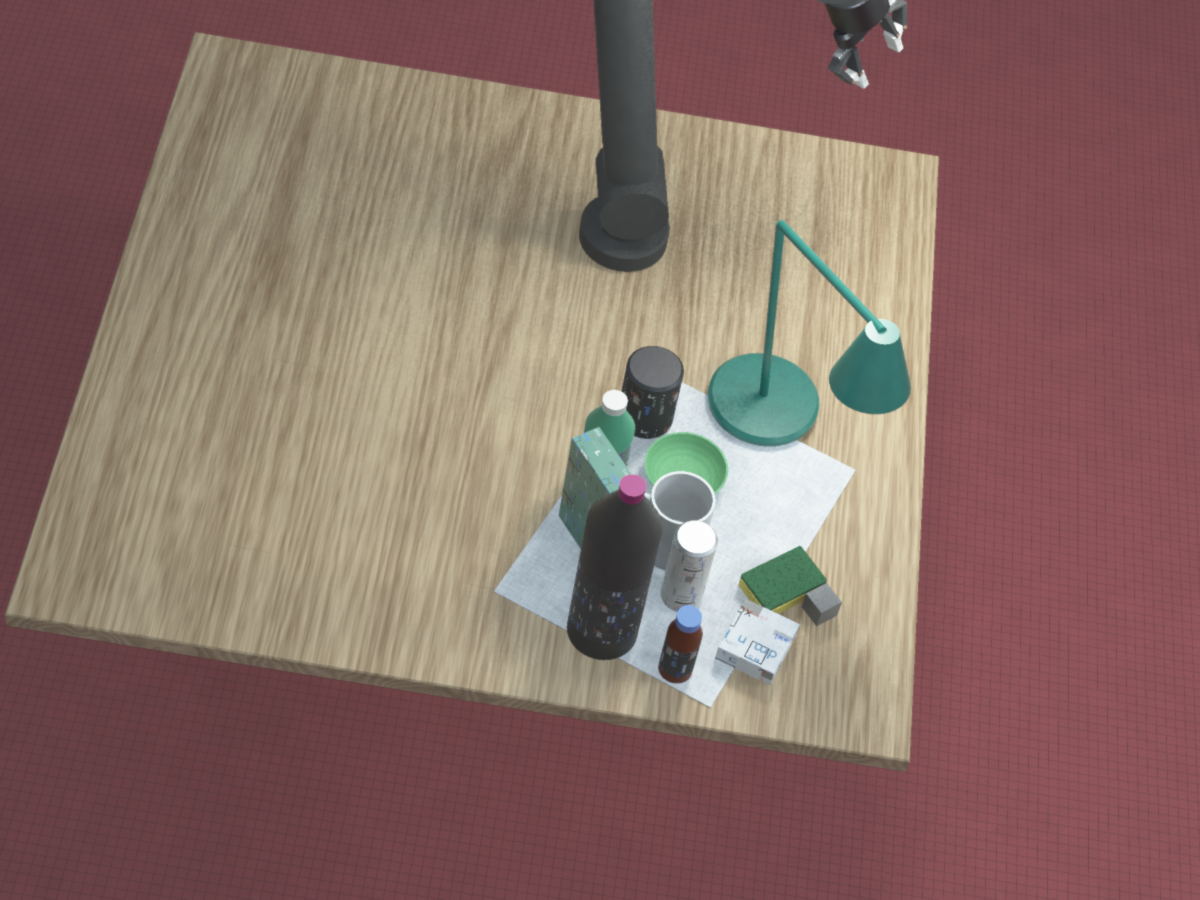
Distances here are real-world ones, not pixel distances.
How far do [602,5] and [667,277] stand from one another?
1.585ft

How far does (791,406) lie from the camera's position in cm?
302.6

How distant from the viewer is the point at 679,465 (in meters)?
2.967

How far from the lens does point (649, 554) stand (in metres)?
2.620

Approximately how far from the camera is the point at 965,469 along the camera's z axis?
380.0 centimetres

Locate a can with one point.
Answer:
(652, 389)

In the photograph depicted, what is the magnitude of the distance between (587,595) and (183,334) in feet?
2.284

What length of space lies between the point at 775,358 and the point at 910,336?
8.14 inches

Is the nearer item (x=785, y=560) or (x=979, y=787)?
(x=785, y=560)

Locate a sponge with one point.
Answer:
(782,580)

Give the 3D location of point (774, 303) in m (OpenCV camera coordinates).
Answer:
(0.222, -0.186, 2.919)

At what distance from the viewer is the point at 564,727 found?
11.276 ft

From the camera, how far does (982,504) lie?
3.762 meters

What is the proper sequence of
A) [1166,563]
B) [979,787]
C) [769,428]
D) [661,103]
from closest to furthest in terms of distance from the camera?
1. [769,428]
2. [979,787]
3. [1166,563]
4. [661,103]

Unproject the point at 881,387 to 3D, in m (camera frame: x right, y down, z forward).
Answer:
(0.328, -0.073, 2.678)

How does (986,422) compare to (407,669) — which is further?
(986,422)

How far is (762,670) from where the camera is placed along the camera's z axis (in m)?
2.778

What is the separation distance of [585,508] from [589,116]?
2.455 feet

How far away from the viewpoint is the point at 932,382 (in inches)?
153.52
